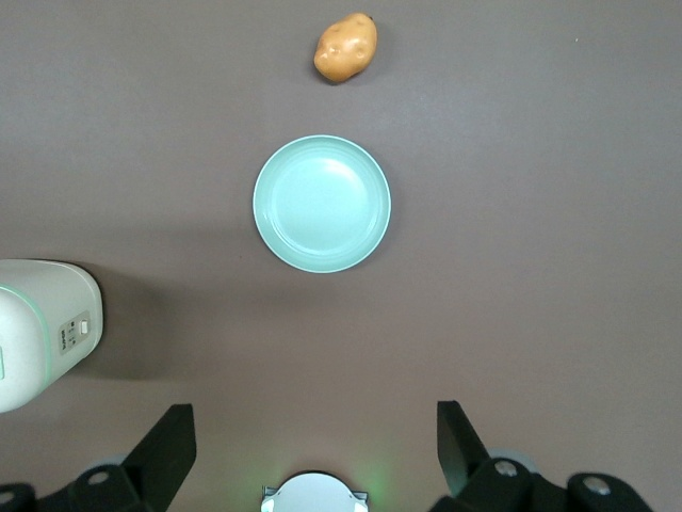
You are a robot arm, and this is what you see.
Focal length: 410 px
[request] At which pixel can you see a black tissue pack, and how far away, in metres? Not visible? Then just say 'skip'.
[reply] skip
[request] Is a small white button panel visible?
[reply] Yes.
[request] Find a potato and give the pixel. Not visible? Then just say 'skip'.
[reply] (345, 48)
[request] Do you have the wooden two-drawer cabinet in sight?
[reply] No.
